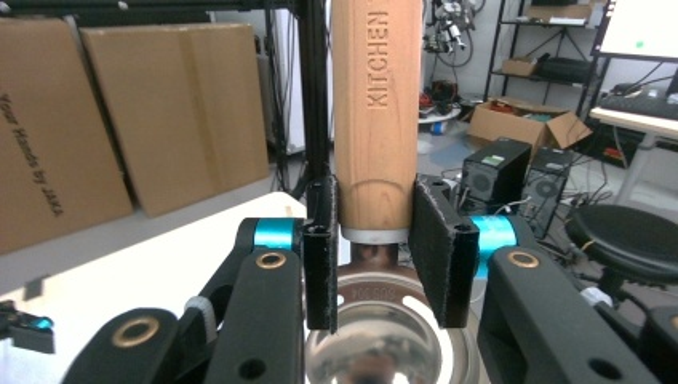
Question: If I drew a straight line from the handle at x=376, y=103 to pixel x=549, y=269, how long would it be? A rough figure will do.
Answer: 6 centimetres.

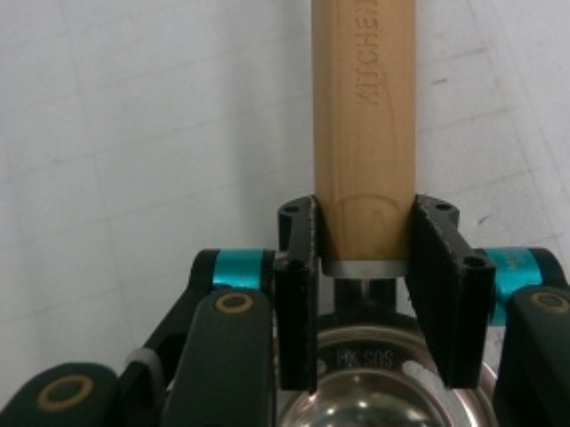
Question: If I drew a straight line from pixel x=253, y=189 to pixel x=364, y=51, how long would it be? A rough figure will do.
Answer: 5 centimetres.

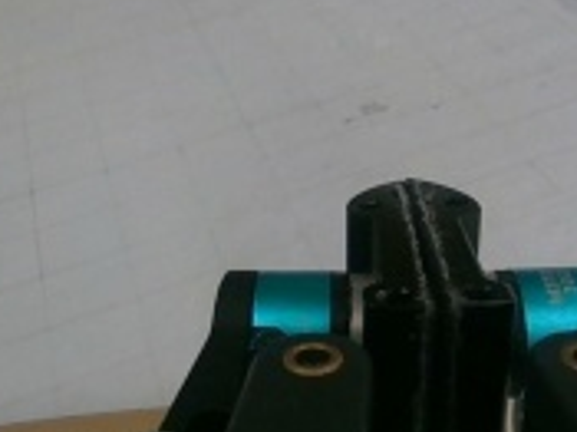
Question: If I drew a straight line from pixel x=334, y=351 to pixel x=54, y=163, how long would it be? A rough figure will do.
Answer: 19 centimetres.

